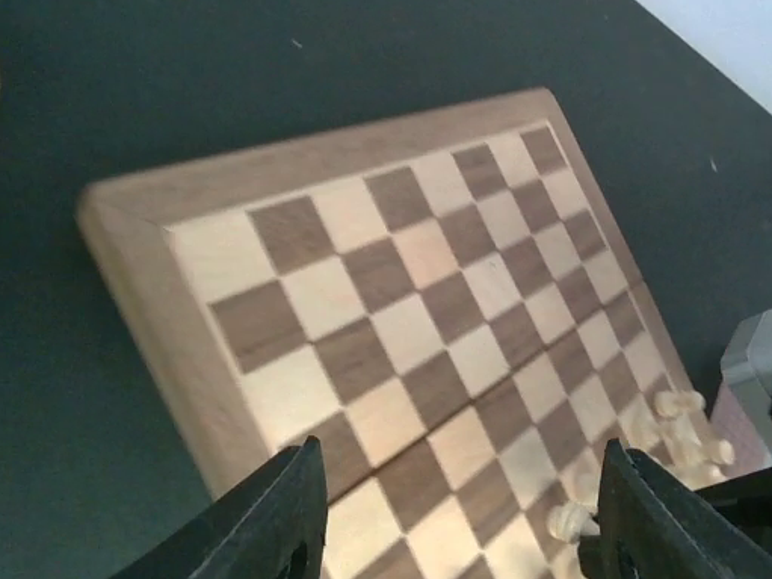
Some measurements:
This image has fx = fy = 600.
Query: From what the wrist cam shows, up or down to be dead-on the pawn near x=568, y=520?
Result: Nudge it down.
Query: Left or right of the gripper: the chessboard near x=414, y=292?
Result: I'd say left.
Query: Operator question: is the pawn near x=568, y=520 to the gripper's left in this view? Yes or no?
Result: no
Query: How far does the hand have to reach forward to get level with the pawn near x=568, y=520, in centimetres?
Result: It's 14.4 cm.
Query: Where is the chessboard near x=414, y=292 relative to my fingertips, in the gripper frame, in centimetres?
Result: The gripper should go 2.6 cm left, 5.9 cm down and 17.8 cm forward.
